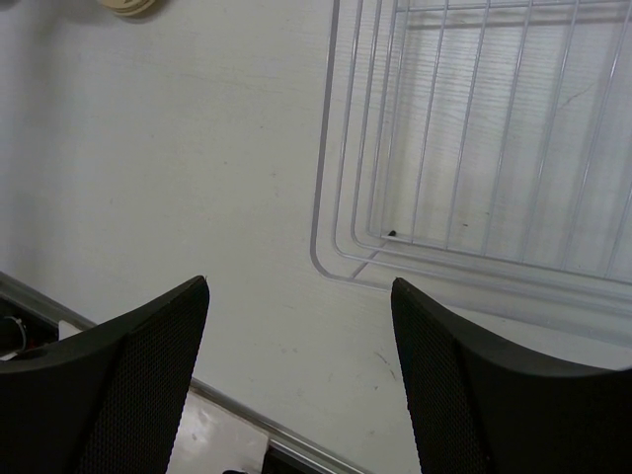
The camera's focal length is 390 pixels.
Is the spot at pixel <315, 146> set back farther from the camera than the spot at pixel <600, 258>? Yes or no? yes
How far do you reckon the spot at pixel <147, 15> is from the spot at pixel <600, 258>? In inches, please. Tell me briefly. approx 21 inches
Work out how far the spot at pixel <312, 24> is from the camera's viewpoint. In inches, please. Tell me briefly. Roughly 15 inches.
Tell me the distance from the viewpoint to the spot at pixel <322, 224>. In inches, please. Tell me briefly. 16 inches or so.
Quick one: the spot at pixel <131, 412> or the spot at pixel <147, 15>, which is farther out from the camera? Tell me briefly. the spot at pixel <147, 15>
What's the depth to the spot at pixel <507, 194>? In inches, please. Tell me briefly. 13 inches.
